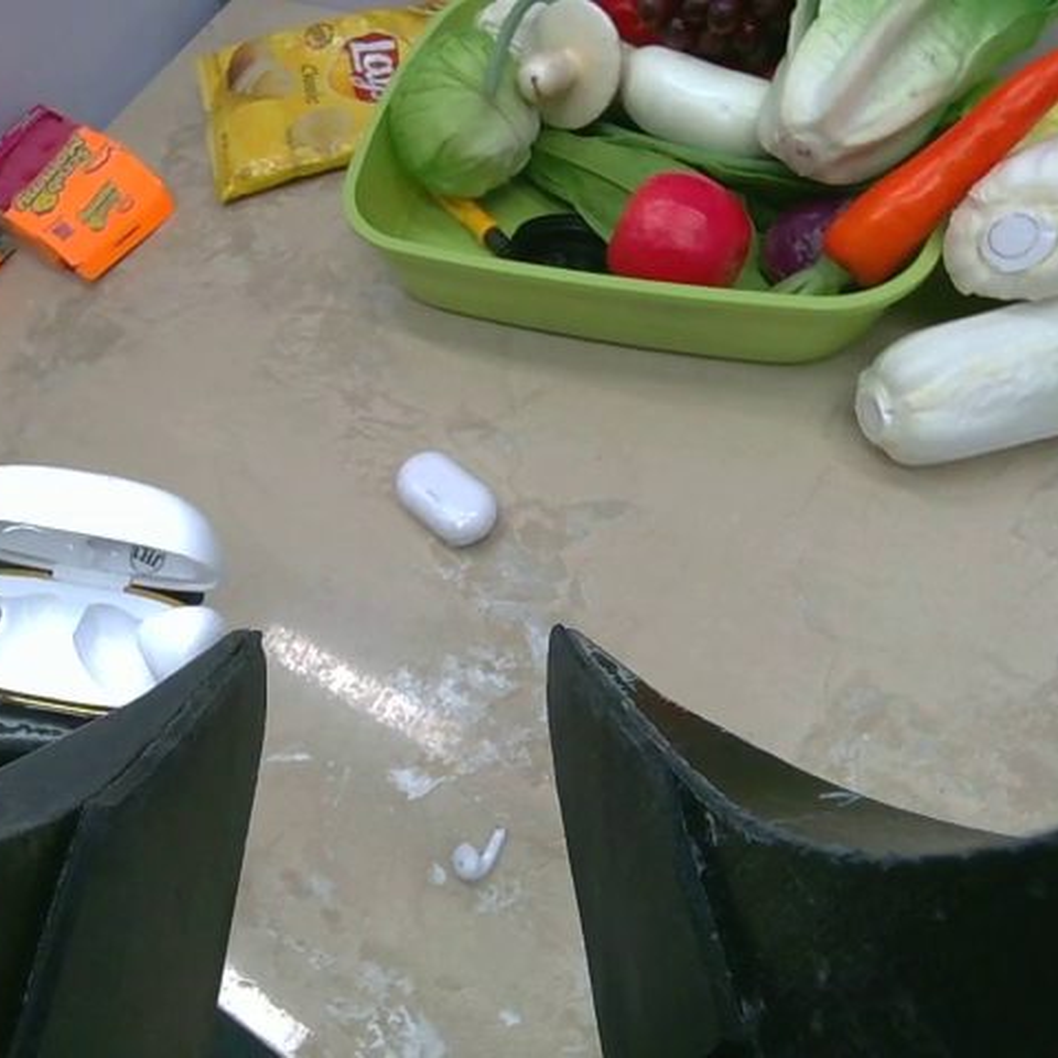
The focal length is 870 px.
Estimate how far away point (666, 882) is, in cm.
7.9
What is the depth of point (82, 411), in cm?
61.6
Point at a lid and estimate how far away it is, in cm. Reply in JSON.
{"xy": [109, 530], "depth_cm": 14.6}
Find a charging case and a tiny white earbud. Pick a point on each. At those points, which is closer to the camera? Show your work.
Charging case: pixel (69, 629), depth ≈ 15.4 cm
Tiny white earbud: pixel (470, 865), depth ≈ 41.5 cm
Compare the depths: 15.4 < 41.5
Answer: charging case
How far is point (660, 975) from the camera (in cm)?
8.1
